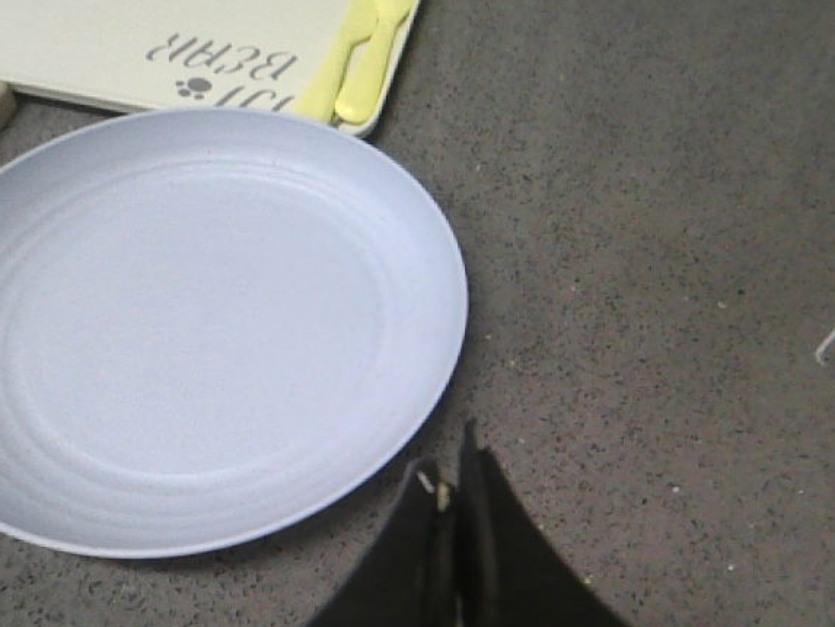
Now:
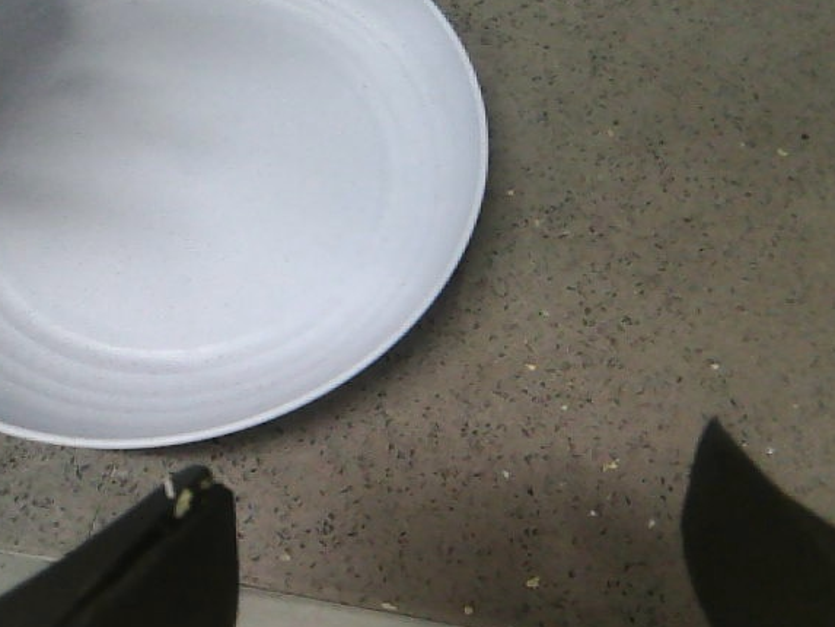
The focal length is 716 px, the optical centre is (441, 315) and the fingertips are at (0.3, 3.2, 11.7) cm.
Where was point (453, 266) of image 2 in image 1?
[438, 397]
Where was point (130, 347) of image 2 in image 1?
[147, 472]
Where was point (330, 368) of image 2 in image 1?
[325, 488]
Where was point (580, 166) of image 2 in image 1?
[548, 315]
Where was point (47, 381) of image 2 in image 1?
[71, 501]
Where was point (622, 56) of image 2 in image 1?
[581, 227]
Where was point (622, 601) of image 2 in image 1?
out of view
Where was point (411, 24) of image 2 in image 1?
[403, 201]
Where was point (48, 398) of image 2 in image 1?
[71, 516]
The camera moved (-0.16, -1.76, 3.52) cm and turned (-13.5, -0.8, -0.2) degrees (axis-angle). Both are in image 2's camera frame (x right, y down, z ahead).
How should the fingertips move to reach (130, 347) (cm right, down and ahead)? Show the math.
In image 1: (147, 472)
Lens distortion: small
Without the rotation = (147, 472) rotated by (13.5, 0.8, 0.2) degrees = (165, 299)
Shift in y = 299 - 347 = -48 px
Pixels from centre = 299 - 315 = -16 px
Depth = (focal length · move down - pixels from centre · move ahead) / shift = (716 · (-1.76) - (-16) · 3.52) / (-48) = (-1260.16 - (-56.32)) / (-48) = -1203.84 / (-48) = 25.1 cm
Right of the camera = (x - centre x) · depth / focal length = (130 - 441) · 25.1 / 716 = -10.9 cm
Down from the camera = (y - centre y) · depth / focal length = (347 - 315) · 25.1 / 716 = 1.1 cm
Offset = (right, down, depth) - fingertips = (-10.9, 1.1, 25.1) - (0.3, 3.2, 11.7) = (-11.2, -2.1, 13.4) cm
Between the fingers? no
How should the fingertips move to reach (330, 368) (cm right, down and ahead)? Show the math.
In image 1: (325, 488)
Lens distortion: small
Without the rotation = (325, 488) rotated by (13.5, 0.8, 0.2) degrees = (338, 315)
Shift in y = 315 - 368 = -53 px
Pixels from centre = 315 - 315 = 0 px
Depth = (focal length · move down - pixels from centre · move ahead) / shift = (716 · (-1.76) - 0 · 3.52) / (-53) = (-1260.16 - 0) / (-53) = -1260.16 / (-53) = 23.8 cm
Right of the camera = (x - centre x) · depth / focal length = (330 - 441) · 23.8 / 716 = -3.7 cm
Down from the camera = (y - centre y) · depth / focal length = (368 - 315) · 23.8 / 716 = 1.8 cm
Offset = (right, down, depth) - fingertips = (-3.7, 1.8, 23.8) - (0.3, 3.2, 11.7) = (-4.0, -1.4, 12.1) cm
Between the fingers? no
